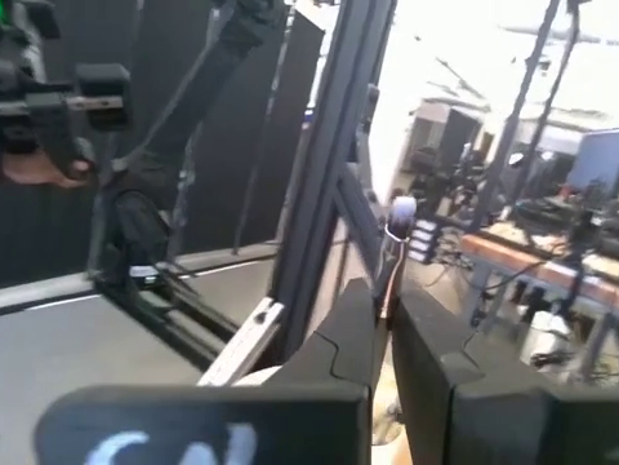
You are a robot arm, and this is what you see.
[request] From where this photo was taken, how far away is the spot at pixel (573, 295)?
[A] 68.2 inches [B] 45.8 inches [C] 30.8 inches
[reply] B
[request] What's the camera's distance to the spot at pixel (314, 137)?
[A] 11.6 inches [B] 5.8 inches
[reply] A
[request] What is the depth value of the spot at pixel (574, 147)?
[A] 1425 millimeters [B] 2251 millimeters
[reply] B
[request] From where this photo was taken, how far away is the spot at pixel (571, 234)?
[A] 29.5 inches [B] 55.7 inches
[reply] B
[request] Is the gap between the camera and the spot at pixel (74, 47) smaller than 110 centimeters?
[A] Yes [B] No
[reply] B
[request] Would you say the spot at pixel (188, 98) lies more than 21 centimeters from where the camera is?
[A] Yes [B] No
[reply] A
